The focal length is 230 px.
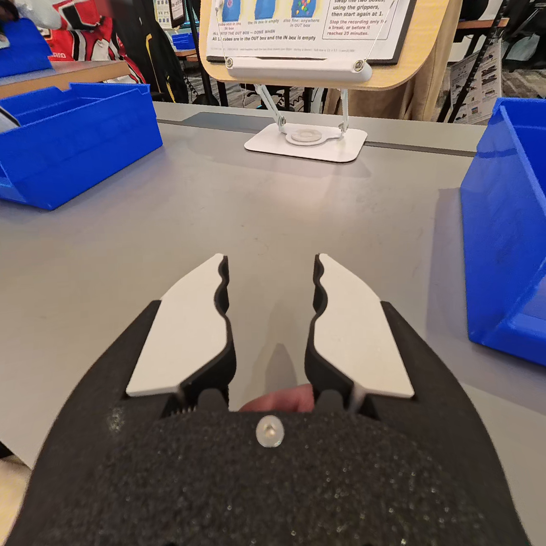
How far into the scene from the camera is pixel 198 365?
0.067 metres

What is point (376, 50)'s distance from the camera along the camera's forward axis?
28.9 cm

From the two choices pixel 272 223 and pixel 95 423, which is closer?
pixel 95 423

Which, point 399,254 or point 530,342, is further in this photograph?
point 399,254

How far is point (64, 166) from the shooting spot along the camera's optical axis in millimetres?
337

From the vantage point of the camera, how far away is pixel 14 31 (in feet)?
1.930

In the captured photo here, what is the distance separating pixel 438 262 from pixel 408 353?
218 mm

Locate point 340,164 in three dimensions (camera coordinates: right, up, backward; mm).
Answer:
(118, 189, -400)

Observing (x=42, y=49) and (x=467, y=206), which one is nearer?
(x=467, y=206)

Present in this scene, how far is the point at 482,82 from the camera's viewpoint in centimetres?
158.7

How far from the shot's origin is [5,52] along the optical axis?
57.8cm

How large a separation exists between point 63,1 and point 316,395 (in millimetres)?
1432

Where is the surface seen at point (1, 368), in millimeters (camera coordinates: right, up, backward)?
(-221, -78, -186)

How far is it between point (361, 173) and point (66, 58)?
135.8 centimetres

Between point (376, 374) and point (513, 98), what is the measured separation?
0.388 meters

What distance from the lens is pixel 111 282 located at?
0.244 meters

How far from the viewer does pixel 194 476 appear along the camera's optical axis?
43 mm
